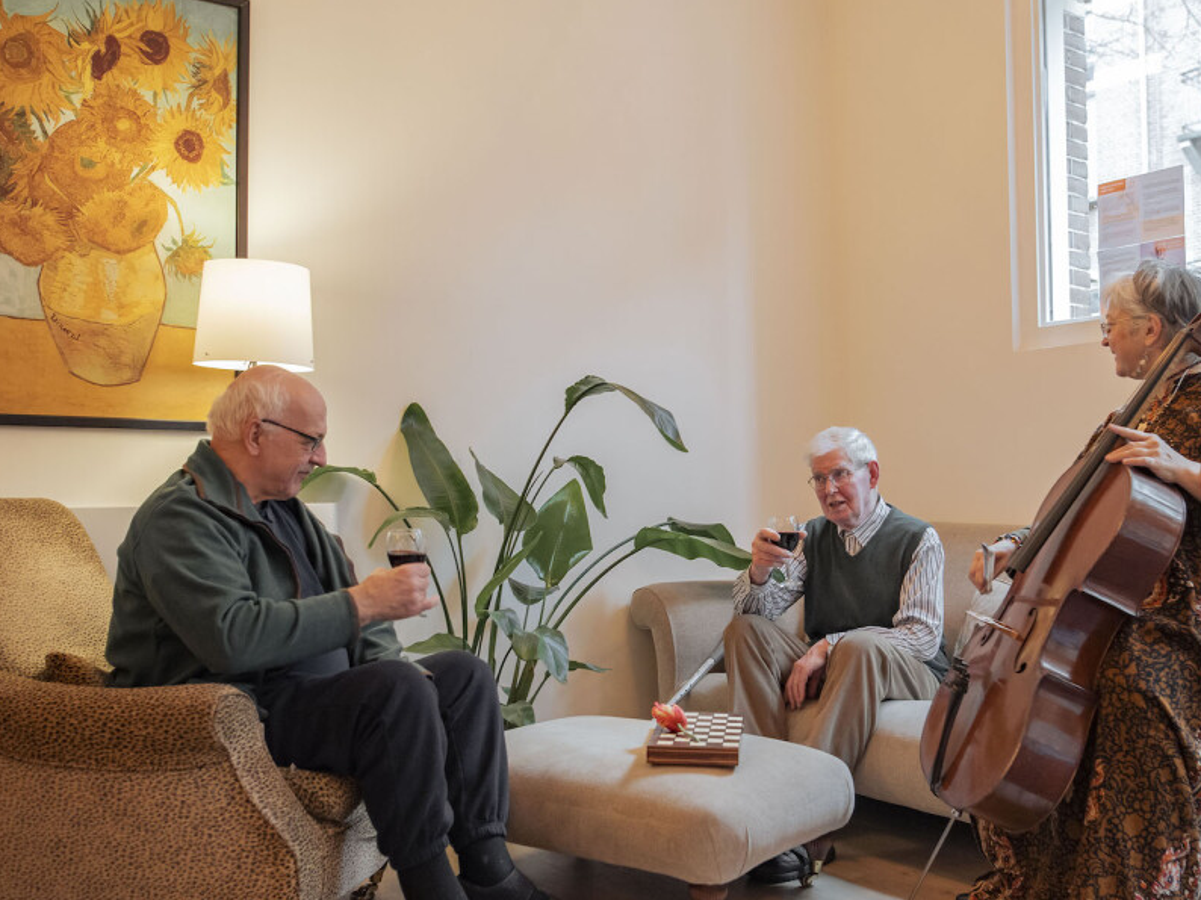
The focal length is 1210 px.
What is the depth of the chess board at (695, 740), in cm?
247.1
